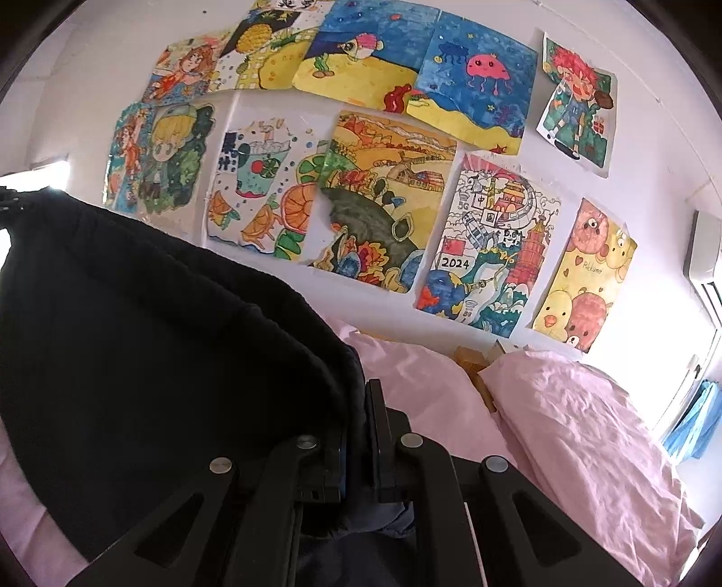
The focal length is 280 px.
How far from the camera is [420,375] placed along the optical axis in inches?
18.62

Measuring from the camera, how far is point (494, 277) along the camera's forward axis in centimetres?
57.5

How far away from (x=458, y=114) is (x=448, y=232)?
26.6 cm

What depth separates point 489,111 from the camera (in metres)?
0.424

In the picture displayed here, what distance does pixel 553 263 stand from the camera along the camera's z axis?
0.538 m

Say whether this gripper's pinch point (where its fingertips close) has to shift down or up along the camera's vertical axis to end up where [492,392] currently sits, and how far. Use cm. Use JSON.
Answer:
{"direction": "down", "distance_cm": 10.8}

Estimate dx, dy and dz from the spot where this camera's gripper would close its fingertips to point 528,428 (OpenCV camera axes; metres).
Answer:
(0.262, 0.139, 0.211)

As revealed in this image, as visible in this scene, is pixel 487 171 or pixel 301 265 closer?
pixel 487 171

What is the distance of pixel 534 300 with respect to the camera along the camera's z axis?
58.0 cm

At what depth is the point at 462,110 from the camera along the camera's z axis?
435 millimetres

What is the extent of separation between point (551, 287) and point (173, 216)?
39.40 inches

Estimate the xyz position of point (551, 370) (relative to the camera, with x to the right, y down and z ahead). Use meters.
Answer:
(0.396, 0.114, 0.454)

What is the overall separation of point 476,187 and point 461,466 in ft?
1.906

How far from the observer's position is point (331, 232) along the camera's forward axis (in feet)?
1.925

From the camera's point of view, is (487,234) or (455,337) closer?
(487,234)

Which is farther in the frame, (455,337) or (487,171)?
(455,337)

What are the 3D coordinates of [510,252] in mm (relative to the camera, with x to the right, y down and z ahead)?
(349, -140, 548)

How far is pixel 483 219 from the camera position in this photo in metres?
0.531

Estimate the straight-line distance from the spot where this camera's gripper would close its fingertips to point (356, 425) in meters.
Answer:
0.039

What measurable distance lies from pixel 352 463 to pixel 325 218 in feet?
1.834

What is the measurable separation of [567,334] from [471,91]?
0.653 m

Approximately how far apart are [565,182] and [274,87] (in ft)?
2.286

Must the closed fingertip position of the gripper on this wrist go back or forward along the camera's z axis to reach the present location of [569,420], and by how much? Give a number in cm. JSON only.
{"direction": "forward", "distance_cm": 20.2}

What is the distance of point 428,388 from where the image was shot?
1.442 ft

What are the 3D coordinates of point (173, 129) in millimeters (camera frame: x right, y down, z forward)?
(-499, -505, 506)
